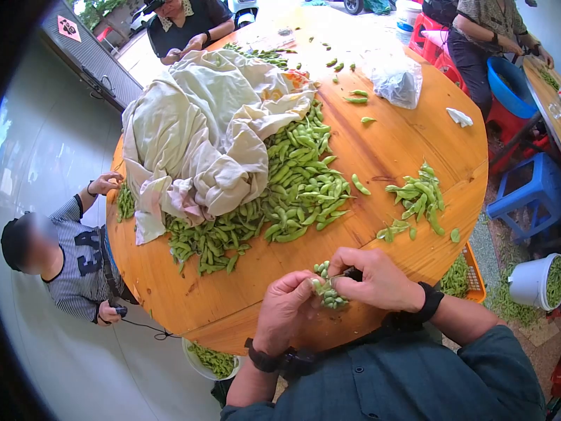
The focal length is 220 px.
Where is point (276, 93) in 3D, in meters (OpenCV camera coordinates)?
(-0.015, -0.255, 0.422)

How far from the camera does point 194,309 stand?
39.6cm

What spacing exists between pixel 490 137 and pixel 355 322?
1699mm

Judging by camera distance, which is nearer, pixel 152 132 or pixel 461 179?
pixel 461 179

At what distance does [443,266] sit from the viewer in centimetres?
28.8

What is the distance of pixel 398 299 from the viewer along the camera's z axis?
221 mm

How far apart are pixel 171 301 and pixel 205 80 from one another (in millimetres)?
484

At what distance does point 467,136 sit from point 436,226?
0.241 metres

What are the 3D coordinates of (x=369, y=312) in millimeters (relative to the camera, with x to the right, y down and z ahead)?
(145, 174, 311)

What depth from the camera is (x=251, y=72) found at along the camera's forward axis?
41.9cm

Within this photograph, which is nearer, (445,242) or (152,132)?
(445,242)

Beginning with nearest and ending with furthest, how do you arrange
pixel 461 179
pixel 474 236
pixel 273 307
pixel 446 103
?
pixel 273 307, pixel 461 179, pixel 446 103, pixel 474 236

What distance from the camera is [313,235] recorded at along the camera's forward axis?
0.366 metres

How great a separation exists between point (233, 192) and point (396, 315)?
0.312m

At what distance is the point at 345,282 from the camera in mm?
254

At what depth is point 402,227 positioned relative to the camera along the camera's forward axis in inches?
12.78

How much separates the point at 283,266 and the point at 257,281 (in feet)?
0.186

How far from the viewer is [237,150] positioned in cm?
33.6

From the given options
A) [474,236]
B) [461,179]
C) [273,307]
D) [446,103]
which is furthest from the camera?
[474,236]

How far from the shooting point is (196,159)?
332 millimetres

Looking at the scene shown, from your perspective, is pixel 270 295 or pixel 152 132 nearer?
pixel 270 295

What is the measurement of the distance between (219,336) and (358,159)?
44.4cm

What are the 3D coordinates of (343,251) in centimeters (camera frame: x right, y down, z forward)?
(8.0, 5.2, 26.3)
